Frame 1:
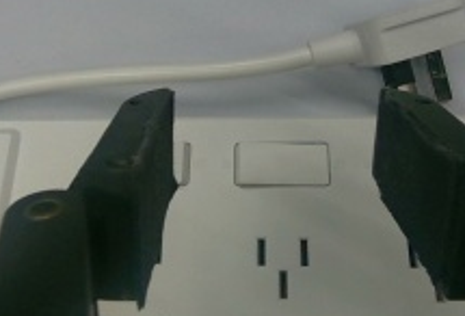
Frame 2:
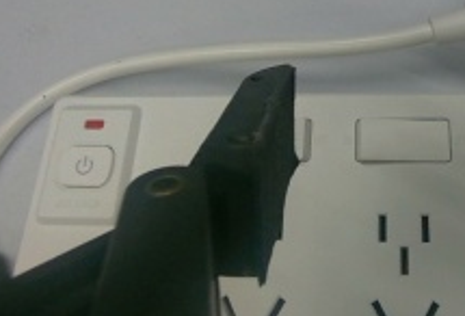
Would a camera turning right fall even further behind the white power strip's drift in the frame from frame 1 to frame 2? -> no
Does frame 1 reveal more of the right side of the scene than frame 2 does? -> yes
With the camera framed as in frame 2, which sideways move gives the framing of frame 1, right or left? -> right
